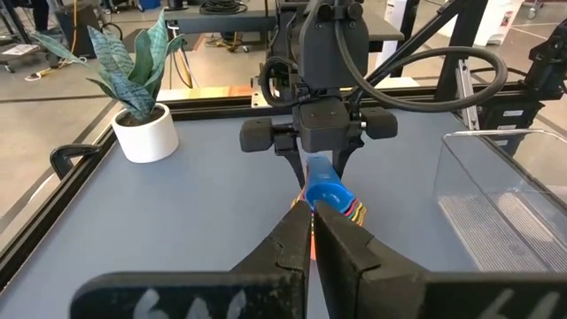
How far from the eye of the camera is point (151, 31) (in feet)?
1.543

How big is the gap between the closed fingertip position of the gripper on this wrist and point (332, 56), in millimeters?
168

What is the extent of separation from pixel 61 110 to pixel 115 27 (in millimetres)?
2245

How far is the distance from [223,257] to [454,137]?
1.101 ft

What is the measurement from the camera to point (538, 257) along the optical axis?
0.334 m

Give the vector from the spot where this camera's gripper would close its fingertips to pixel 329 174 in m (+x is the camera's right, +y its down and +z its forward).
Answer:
(0.035, -0.006, 0.194)

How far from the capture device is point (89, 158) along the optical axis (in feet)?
1.654

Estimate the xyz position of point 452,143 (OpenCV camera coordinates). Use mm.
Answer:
(222, -24, 381)

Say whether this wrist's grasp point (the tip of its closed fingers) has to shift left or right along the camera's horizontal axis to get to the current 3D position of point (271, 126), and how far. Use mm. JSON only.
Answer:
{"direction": "left", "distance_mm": 27}

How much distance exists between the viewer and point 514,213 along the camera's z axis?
1.293ft

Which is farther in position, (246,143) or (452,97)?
(452,97)

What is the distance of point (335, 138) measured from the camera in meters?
0.272

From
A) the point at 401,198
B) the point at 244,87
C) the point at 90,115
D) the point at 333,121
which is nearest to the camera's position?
the point at 333,121

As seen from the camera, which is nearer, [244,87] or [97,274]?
[97,274]

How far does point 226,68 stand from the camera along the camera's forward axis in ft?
10.407

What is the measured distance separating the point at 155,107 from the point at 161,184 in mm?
151

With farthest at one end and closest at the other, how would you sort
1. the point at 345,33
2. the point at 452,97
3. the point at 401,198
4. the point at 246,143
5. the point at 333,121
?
the point at 452,97
the point at 401,198
the point at 246,143
the point at 333,121
the point at 345,33

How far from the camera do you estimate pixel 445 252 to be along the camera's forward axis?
351 millimetres

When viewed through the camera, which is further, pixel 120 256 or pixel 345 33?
pixel 120 256

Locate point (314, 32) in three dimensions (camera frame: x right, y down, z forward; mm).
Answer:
(23, -104, 228)

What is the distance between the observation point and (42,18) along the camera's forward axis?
11.774ft

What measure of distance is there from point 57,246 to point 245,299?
457mm

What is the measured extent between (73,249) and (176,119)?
0.335 meters

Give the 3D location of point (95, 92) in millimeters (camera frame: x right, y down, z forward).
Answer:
(-1925, -702, 2867)

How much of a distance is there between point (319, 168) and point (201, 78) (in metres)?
2.947

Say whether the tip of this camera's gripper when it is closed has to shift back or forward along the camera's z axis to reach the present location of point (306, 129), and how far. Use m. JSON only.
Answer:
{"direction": "forward", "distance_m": 0.159}

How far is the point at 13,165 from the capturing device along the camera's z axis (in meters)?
1.940
